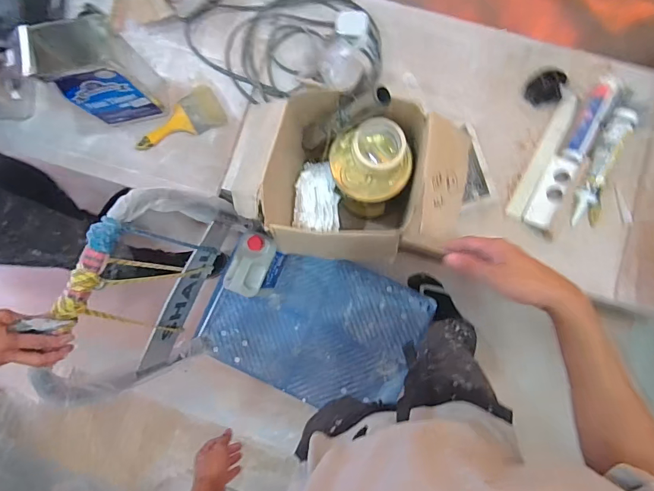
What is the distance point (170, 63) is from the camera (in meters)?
1.022

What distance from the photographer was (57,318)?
677 mm

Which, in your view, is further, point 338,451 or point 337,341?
point 337,341

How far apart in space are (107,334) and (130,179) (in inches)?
29.07

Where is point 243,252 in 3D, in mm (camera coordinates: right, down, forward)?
(-224, 19, 1113)

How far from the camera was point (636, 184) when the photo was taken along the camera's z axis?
2.985 ft

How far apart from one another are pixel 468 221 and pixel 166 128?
30.78 inches

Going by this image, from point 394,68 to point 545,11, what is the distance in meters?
0.430

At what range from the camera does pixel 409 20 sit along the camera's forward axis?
3.269 ft

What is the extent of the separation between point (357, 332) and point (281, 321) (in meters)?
0.254

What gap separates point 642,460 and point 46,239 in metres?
1.133

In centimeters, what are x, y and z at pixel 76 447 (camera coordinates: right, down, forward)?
(-89.9, 73.6, 153.9)

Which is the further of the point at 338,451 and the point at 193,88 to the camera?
the point at 193,88

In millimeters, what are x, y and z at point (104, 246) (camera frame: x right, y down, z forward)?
(-361, 2, 692)

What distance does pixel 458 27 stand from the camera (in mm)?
973

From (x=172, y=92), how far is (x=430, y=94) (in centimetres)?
64.4

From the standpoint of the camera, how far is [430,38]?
0.978 meters

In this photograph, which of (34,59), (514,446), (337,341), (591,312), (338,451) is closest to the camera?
(591,312)

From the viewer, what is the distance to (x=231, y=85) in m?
1.007

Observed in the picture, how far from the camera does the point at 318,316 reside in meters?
1.310

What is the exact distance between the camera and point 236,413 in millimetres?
1552

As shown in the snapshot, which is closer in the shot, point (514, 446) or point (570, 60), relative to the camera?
point (514, 446)

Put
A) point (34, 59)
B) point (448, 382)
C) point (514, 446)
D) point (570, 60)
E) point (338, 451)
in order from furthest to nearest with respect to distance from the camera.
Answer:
point (570, 60), point (34, 59), point (448, 382), point (514, 446), point (338, 451)
